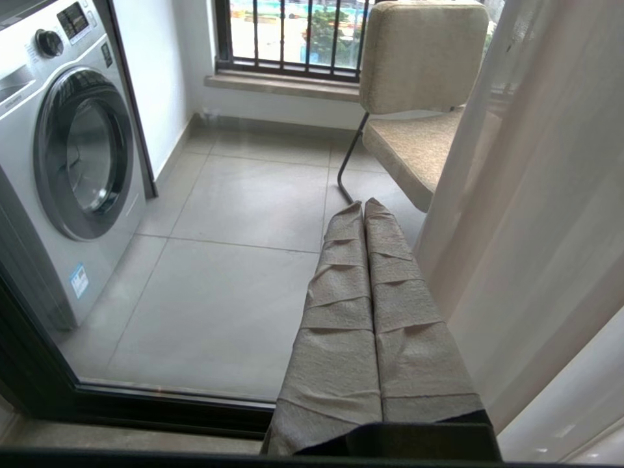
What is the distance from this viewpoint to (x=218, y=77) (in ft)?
6.724

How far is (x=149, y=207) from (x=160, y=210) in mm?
50

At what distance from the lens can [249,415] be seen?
1.116 meters

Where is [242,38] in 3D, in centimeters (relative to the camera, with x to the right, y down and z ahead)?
(-32.4, -92.7, 201.3)

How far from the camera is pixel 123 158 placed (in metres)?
1.387

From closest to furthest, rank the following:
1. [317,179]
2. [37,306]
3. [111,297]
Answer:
[37,306] → [111,297] → [317,179]

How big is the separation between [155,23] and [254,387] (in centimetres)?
137.3

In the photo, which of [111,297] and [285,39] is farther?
[285,39]

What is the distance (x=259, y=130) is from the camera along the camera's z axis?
2.175m

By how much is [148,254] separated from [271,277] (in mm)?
462

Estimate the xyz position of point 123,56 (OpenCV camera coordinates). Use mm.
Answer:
(-606, -574, 1388)

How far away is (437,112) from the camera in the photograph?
1.759m

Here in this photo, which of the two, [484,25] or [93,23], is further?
[484,25]

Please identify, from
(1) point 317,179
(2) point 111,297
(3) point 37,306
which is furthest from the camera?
(1) point 317,179

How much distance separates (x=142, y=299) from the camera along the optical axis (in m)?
1.419

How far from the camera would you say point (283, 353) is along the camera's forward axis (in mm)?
1303

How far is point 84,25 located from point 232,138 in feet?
3.224

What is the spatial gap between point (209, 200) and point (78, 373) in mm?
815

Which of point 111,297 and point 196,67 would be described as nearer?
point 111,297

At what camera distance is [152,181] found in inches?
67.70

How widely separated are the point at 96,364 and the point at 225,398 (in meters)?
0.419

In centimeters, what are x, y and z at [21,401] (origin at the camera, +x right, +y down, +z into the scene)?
(-70.9, 40.9, 105.0)

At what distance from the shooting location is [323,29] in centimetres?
196.4
